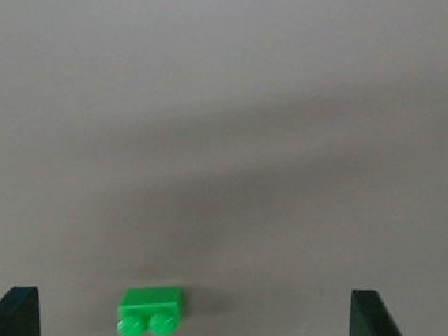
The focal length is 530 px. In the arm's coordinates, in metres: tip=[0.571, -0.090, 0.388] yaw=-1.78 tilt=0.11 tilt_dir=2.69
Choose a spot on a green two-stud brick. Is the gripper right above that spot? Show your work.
Green two-stud brick: at (151, 312)
Where the gripper would land: (230, 87)
Offset right in the picture ≈ -0.088 m
Offset up in the picture ≈ -0.231 m
Picture right, in the arm's axes = (cos(yaw), sin(yaw)) = (cos(-1.78), sin(-1.78)) = (-0.208, -0.978)
Picture up, in the arm's axes = (-sin(yaw), cos(yaw)) = (0.978, -0.208)
Move = offset right × picture right + offset up × picture up = -0.088 × (-0.208, -0.978) + (-0.231) × (0.978, -0.208) = (-0.208, 0.134) m
New position = tip + move = (0.571, -0.090) + (-0.208, 0.134) = (0.363, 0.044) m
Length of the move = √((-0.208)² + 0.134²) = 0.247 m
Lined up (within 0.02 m)? 0.247 ≥ 0.02, so no
